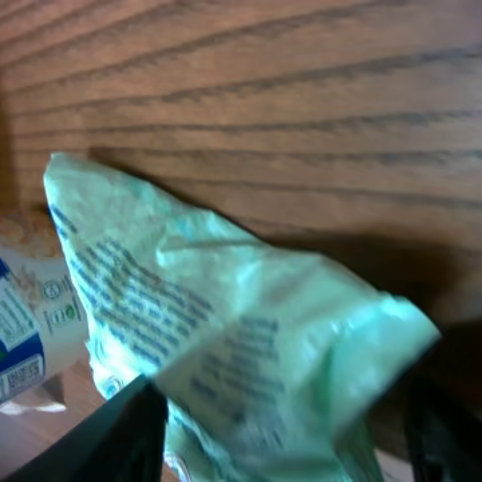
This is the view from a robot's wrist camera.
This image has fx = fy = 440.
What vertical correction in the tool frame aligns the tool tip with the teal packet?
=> up: 1.7 cm
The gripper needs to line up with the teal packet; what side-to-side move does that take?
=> left: 0.5 cm
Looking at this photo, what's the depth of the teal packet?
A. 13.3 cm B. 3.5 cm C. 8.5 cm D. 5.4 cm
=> C
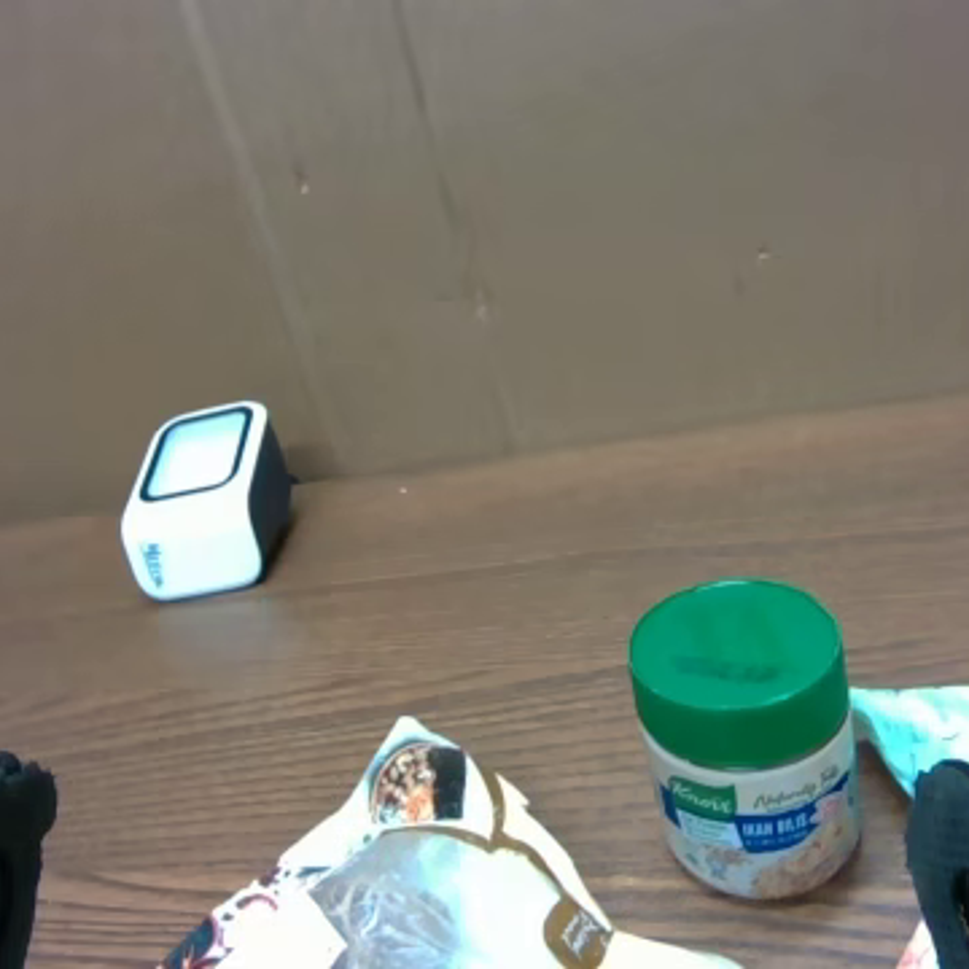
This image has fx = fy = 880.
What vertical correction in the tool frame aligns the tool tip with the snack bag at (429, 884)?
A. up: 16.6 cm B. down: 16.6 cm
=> B
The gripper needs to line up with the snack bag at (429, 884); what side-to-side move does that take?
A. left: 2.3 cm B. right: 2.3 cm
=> A
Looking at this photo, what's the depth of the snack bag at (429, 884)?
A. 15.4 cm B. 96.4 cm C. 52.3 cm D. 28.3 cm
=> D
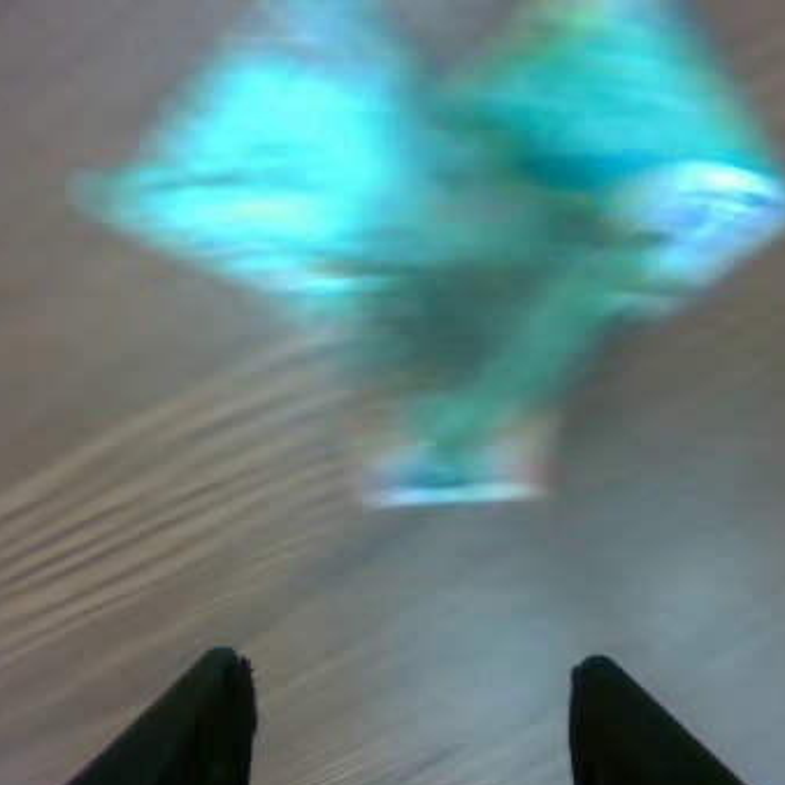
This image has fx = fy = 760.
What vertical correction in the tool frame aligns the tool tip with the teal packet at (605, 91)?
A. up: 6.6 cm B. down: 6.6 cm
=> A
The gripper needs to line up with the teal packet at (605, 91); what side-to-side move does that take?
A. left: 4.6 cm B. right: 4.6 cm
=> B
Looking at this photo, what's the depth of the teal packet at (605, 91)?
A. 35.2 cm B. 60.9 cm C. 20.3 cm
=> C
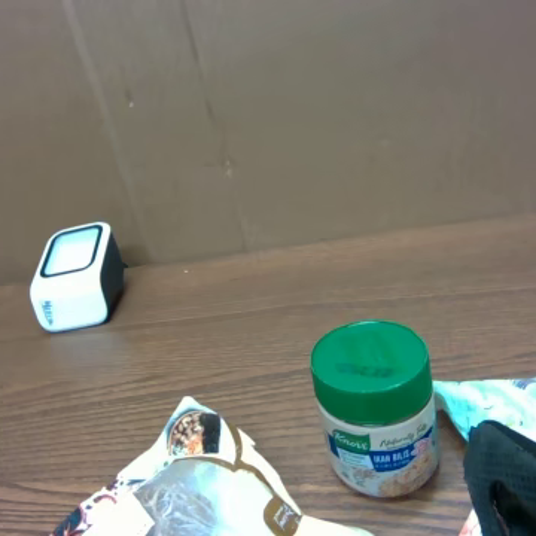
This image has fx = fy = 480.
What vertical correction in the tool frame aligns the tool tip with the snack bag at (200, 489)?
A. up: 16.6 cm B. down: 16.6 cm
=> B
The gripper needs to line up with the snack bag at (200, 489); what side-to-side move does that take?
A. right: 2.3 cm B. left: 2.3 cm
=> B
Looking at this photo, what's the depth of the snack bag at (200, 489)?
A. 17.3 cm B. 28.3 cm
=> B
